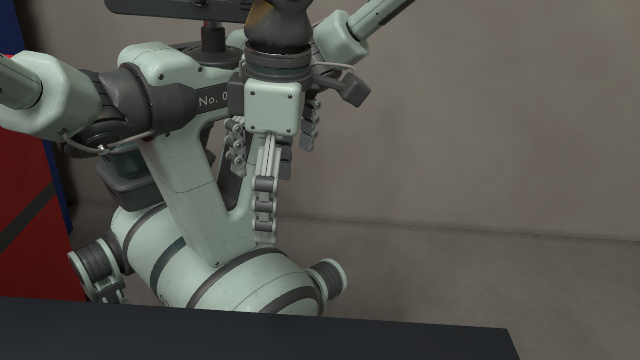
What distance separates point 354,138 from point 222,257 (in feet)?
3.925

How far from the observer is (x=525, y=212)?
85.47 inches

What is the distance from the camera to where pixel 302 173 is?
2.071m

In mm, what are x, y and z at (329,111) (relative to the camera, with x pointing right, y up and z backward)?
(40, 289, -1908)

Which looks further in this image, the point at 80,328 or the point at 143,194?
the point at 143,194

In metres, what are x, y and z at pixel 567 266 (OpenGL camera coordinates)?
(1.121, -0.392, -2.052)

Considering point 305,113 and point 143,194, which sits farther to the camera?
point 143,194

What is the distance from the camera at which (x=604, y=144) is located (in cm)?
197.3

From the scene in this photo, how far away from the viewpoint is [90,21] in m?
1.725

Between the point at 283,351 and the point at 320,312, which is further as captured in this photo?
the point at 320,312

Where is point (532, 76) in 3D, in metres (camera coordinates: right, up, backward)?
(0.853, 0.415, -1.817)

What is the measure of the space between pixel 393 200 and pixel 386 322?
155.7 cm

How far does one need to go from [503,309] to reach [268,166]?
5.458 ft

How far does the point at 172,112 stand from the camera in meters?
0.645

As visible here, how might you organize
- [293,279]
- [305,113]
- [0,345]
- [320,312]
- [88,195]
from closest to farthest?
[0,345] → [305,113] → [293,279] → [320,312] → [88,195]

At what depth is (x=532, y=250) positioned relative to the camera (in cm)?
213.0

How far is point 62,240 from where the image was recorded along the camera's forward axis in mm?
1349

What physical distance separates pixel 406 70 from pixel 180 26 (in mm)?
895

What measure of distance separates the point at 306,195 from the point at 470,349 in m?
1.579

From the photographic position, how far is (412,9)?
168.7cm

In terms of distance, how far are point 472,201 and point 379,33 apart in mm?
921

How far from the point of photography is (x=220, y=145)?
2000 mm

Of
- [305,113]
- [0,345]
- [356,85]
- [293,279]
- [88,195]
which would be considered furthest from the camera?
[88,195]
